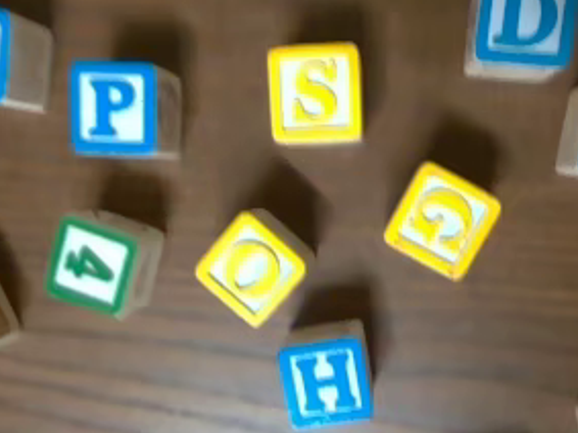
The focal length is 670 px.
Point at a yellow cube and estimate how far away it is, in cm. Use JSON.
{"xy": [317, 107], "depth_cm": 21.9}
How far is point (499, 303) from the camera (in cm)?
25.6
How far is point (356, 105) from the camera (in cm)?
21.8
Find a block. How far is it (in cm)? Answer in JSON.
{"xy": [448, 213], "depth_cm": 22.2}
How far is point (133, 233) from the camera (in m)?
0.237
